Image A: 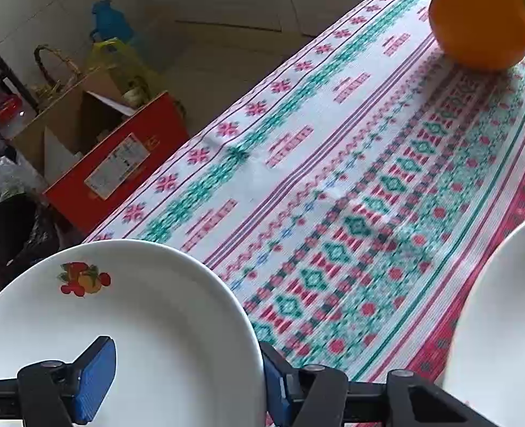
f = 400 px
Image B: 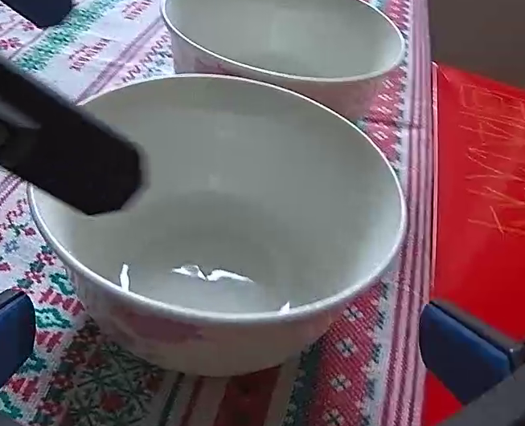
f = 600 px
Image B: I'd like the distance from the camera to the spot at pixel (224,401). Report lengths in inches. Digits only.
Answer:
6.9
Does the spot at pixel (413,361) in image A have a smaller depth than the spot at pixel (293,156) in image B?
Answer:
yes
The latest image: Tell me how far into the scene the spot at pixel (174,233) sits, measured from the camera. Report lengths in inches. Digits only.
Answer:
8.5
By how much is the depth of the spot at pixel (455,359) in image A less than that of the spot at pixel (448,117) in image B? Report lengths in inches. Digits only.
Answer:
8.6
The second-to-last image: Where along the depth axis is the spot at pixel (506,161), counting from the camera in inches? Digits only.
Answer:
8.1
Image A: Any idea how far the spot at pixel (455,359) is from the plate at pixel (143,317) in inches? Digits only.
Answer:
5.0
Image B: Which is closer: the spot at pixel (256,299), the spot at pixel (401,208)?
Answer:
spot at pixel (401,208)
